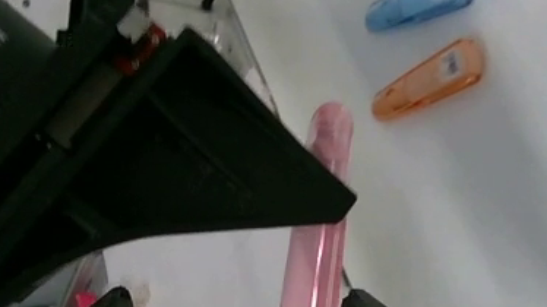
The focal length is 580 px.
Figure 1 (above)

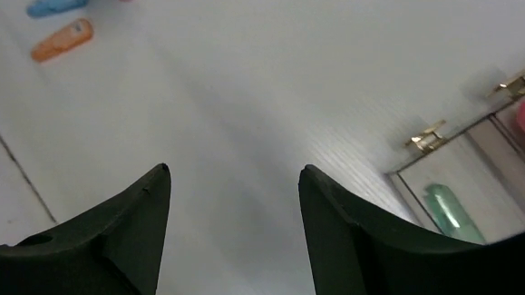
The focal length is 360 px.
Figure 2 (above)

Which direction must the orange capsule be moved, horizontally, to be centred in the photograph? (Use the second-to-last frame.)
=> left
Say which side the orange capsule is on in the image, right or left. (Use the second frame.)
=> left
